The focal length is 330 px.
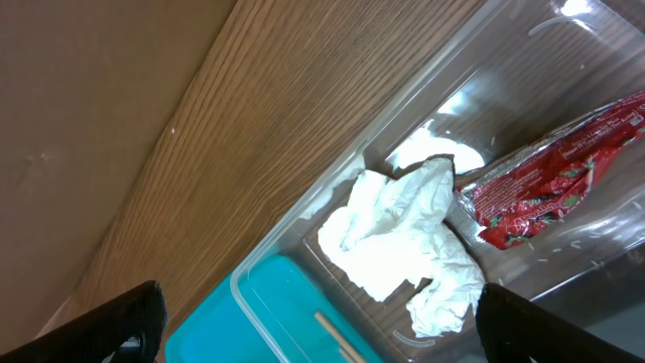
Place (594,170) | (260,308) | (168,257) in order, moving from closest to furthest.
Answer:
(594,170) → (260,308) → (168,257)

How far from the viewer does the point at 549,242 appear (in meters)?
0.239

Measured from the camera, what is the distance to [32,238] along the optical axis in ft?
1.212

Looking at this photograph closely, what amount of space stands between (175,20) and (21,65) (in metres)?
0.115

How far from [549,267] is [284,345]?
0.276m

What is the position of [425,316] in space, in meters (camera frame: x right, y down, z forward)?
(0.090, 0.116, 0.277)

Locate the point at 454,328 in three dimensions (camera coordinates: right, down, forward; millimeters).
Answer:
(109, 120, 263)

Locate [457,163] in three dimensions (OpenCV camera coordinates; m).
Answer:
(0.108, -0.013, 0.255)

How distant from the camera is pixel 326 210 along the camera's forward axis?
1.029ft

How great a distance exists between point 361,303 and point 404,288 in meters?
0.049

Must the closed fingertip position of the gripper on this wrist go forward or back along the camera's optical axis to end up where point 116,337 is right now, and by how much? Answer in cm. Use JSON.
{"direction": "back", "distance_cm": 2.1}

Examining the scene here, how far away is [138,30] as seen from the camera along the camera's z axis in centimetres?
25.9

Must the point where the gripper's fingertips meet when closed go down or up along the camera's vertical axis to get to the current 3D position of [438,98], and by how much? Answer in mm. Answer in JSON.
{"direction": "up", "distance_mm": 98}

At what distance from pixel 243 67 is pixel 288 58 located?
5.2 cm

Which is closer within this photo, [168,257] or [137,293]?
[137,293]

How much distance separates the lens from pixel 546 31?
8.38 inches

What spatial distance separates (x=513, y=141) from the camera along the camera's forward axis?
0.770ft

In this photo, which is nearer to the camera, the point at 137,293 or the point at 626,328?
the point at 137,293

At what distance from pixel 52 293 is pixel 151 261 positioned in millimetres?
220

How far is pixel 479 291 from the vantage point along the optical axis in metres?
0.251

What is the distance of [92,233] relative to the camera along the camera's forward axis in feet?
1.492

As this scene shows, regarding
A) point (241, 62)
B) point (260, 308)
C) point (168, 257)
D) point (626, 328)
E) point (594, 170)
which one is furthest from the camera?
point (168, 257)

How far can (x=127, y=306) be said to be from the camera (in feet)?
0.254

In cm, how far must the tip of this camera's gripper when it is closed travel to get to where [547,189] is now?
18.8

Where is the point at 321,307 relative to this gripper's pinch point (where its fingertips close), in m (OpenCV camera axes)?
(0.003, 0.096, 0.242)

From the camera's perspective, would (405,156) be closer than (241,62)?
Yes

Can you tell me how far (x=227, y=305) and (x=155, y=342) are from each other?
33.2 cm
